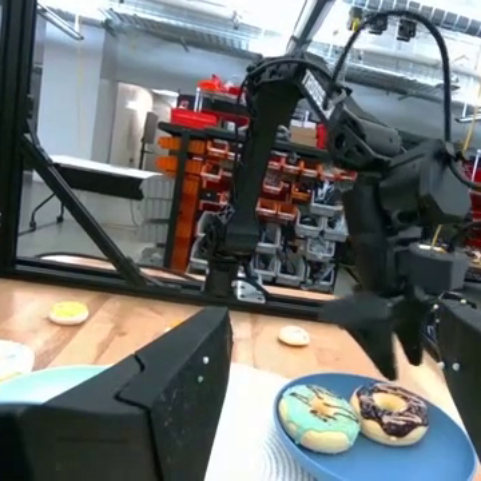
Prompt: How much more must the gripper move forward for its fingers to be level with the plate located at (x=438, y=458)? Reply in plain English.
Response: In the pointing direction, the distance still to close between the jaws and the plate located at (x=438, y=458) is 0.216 meters.

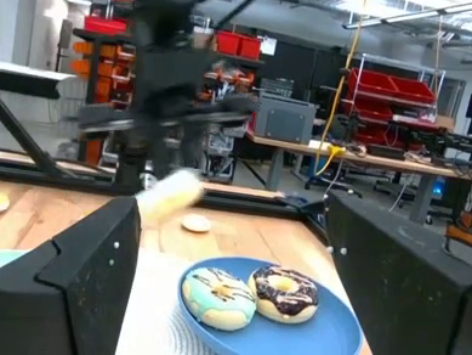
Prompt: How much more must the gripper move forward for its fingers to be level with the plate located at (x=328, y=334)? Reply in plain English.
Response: In the pointing direction, the distance still to close between the jaws and the plate located at (x=328, y=334) is 0.216 meters.

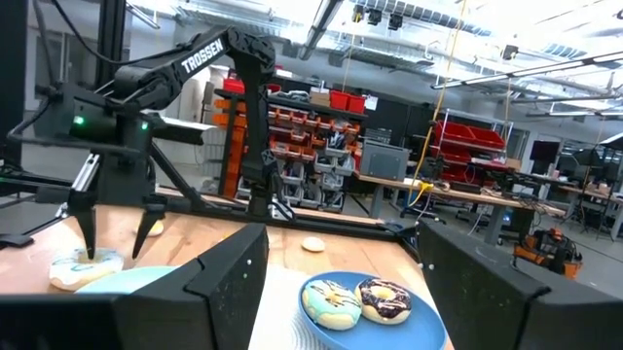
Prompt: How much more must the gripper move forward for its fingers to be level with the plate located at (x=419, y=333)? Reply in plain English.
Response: In the pointing direction, the distance still to close between the jaws and the plate located at (x=419, y=333) is 0.216 meters.

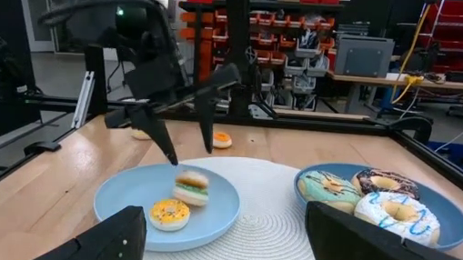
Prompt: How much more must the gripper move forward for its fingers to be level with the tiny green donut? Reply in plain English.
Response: In the pointing direction, the distance still to close between the jaws and the tiny green donut is 0.242 meters.

